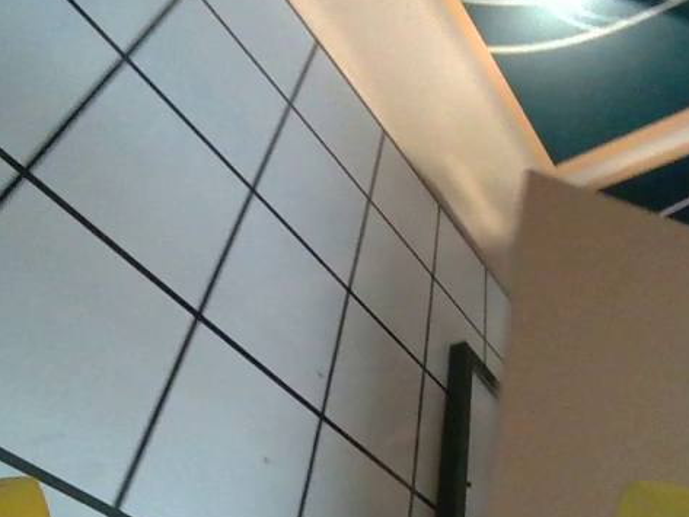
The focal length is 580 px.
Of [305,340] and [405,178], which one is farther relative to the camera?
[405,178]

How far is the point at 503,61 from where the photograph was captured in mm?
482

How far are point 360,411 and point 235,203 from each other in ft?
0.49

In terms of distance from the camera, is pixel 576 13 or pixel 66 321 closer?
pixel 66 321

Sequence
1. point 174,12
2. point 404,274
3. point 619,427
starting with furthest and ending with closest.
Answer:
point 404,274 → point 174,12 → point 619,427

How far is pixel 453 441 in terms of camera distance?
42.9 cm

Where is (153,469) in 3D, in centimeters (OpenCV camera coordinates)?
(-7.9, 8.8, 23.0)

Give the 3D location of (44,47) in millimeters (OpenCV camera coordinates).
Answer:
(-137, -96, 262)

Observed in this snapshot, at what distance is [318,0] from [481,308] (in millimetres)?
323

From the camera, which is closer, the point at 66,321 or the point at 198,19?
the point at 66,321

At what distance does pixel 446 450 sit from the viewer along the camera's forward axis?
42.5 cm

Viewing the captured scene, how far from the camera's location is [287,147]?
1.305 feet

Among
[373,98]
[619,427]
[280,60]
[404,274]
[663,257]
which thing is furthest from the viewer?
[373,98]

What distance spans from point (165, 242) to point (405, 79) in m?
0.30

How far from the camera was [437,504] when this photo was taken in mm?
395

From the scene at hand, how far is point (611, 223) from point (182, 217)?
235mm

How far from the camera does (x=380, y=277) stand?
17.36 inches

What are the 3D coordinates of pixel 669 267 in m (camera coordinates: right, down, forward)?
(0.175, 0.005, 0.316)

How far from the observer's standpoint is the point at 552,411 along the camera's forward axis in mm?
265

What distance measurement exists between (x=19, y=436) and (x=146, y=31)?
228 millimetres

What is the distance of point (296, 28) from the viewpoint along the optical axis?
1.533 feet

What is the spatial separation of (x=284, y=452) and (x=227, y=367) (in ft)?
0.18

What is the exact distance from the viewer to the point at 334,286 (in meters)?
0.39
